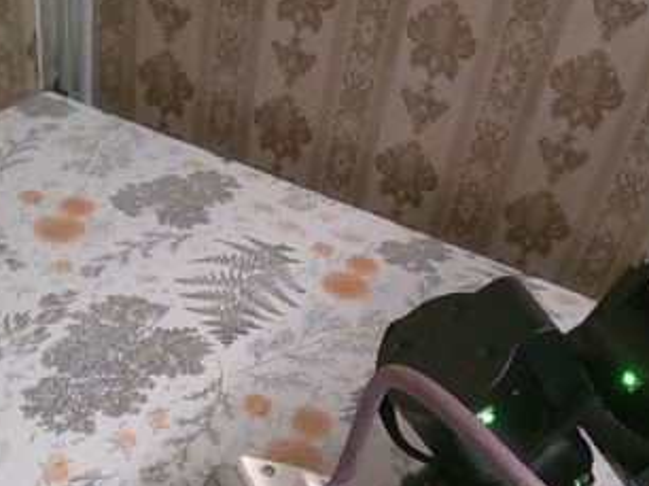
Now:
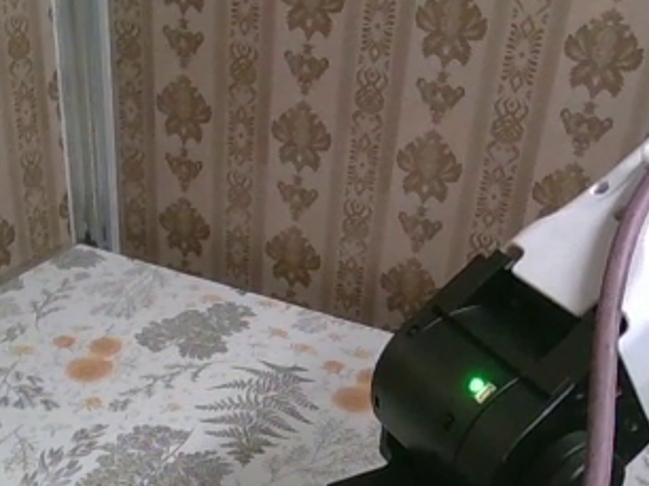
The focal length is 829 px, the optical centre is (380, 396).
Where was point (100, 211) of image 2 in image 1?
[73, 56]
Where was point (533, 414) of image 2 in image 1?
moved
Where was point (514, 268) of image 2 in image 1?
moved
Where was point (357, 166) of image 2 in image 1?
[362, 31]
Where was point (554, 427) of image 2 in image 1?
moved
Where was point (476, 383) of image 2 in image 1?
moved
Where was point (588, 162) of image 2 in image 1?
[615, 50]
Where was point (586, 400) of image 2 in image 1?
moved
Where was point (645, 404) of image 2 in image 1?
moved
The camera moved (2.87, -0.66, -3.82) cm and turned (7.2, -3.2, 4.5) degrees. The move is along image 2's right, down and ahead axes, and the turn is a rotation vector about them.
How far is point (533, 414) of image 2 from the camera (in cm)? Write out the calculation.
Same point in image 1: it moved, so can't triangulate
Estimated depth: about 24.1 cm
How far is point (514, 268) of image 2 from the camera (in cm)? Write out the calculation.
Same point in image 1: it moved, so can't triangulate
Estimated depth: about 27.3 cm
